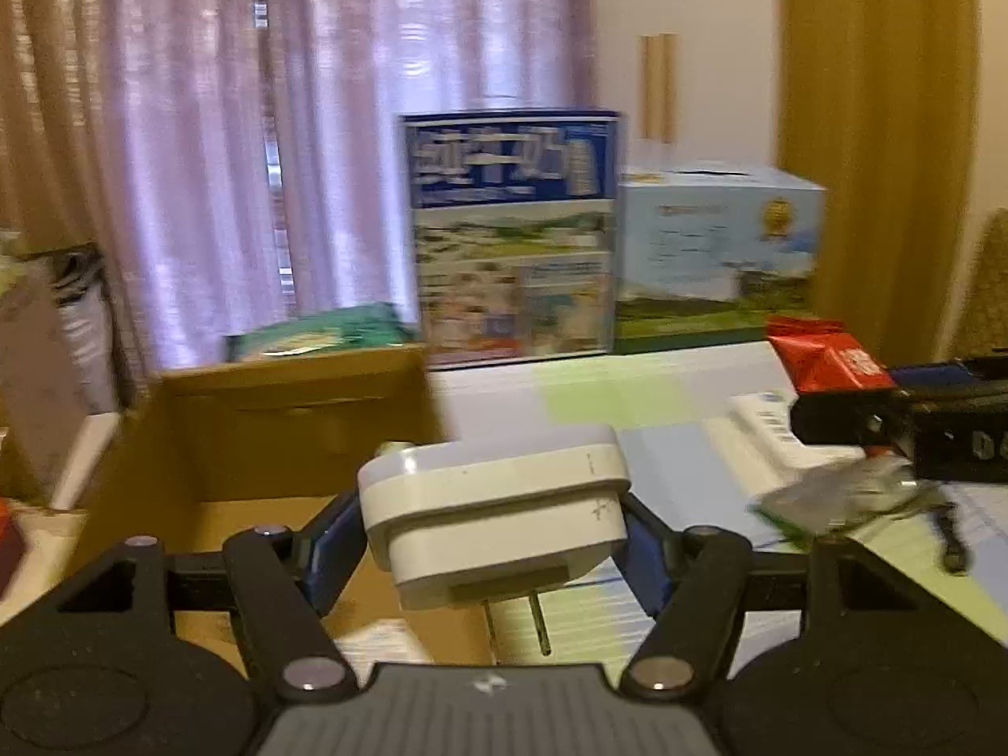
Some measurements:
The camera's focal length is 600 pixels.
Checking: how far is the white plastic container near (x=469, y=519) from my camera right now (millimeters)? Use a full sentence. Measured from the camera, the white plastic container near (x=469, y=519) is 121mm away.
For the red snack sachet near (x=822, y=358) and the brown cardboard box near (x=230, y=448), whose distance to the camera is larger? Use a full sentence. Seen from the camera, of the red snack sachet near (x=822, y=358) and the brown cardboard box near (x=230, y=448) the further one is the brown cardboard box.
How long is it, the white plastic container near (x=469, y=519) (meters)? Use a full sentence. A ruler laid along the white plastic container near (x=469, y=519) would read about 0.055m.
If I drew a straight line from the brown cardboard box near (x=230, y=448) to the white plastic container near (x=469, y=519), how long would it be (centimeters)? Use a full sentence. The estimated distance from the white plastic container near (x=469, y=519) to the brown cardboard box near (x=230, y=448) is 38.3cm.
